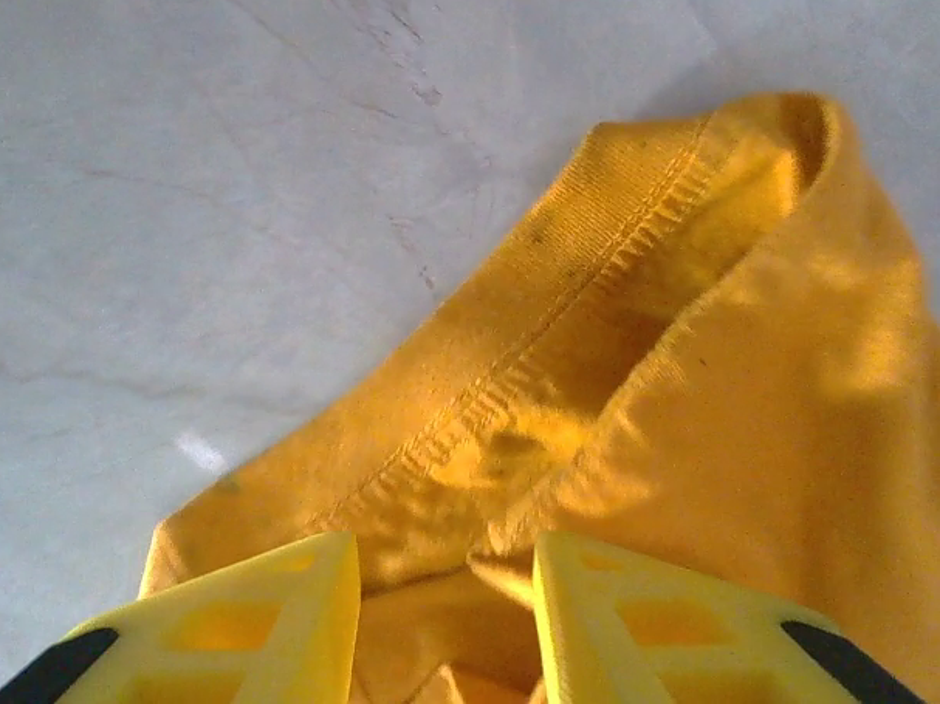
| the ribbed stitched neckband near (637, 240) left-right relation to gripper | right |
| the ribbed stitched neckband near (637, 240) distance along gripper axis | 59 mm |
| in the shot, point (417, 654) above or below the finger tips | below |
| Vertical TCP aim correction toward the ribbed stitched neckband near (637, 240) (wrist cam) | up |
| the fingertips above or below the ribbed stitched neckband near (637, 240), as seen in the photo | below |
